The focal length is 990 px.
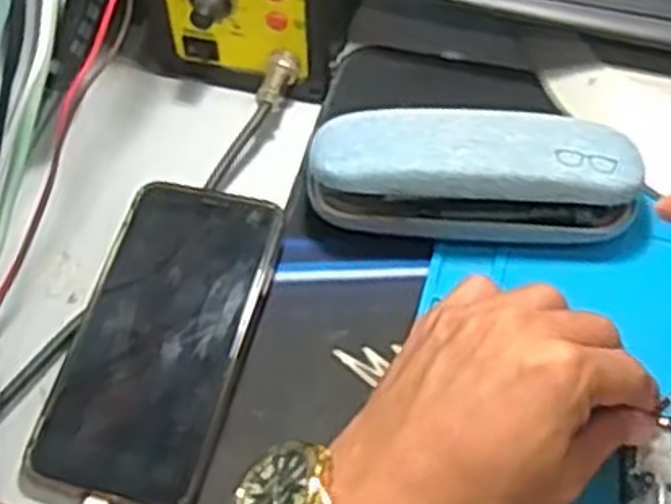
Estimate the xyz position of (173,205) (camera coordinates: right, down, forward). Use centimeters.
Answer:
(-8.1, -2.3, 49.0)

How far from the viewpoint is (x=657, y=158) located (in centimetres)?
50.7

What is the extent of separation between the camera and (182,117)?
22.01 inches

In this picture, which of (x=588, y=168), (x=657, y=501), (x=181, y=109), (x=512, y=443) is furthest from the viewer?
(x=181, y=109)

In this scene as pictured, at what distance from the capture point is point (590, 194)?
1.519 ft

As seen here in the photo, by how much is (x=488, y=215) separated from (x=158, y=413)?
18.3cm

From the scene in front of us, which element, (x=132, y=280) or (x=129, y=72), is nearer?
(x=132, y=280)

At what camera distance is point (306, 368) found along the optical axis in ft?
1.51

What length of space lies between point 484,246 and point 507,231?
0.045 ft

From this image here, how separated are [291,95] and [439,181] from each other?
0.409 ft

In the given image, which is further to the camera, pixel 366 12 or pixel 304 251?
pixel 366 12

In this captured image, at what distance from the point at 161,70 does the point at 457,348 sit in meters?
0.29

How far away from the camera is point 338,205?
1.613 feet

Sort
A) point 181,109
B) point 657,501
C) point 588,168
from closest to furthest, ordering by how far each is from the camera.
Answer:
point 657,501 → point 588,168 → point 181,109

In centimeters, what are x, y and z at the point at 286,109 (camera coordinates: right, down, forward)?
(-2.8, -8.1, 55.9)

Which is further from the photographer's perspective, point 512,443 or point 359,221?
point 359,221

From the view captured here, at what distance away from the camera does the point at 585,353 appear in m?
0.37

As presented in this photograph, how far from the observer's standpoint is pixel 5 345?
0.47m

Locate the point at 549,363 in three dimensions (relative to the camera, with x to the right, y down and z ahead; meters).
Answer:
(0.077, 0.040, 0.363)

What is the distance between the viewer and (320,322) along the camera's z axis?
47.8 centimetres

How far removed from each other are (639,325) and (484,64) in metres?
0.18

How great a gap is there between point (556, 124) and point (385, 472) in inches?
8.04

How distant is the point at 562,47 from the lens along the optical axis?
0.55 metres
